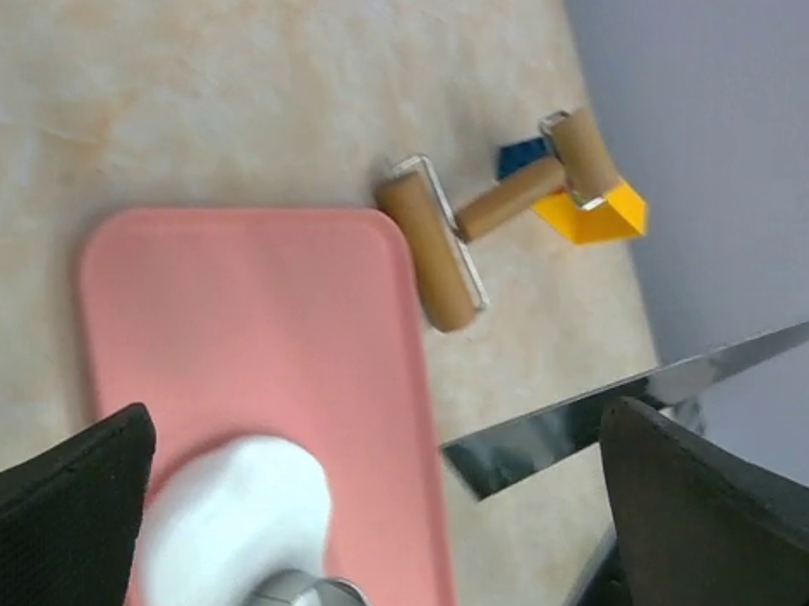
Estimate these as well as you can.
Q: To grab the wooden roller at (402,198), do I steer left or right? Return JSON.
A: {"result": "right"}
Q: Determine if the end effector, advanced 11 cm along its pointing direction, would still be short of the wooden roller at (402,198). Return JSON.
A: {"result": true}
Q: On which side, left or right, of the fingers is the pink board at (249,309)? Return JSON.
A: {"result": "left"}
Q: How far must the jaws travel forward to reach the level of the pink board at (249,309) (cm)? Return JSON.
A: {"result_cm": 17.2}
